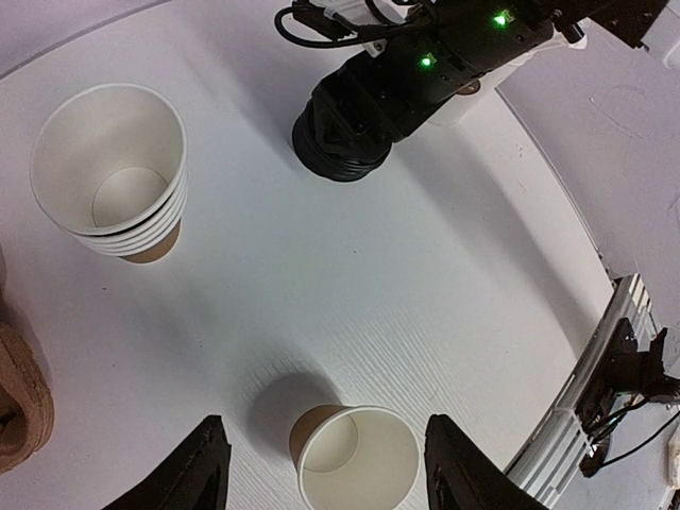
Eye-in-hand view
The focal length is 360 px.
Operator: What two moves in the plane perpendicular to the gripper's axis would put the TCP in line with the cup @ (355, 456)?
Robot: 2.3 cm right; 20.4 cm down
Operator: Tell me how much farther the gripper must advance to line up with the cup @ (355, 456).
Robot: ~11.9 cm
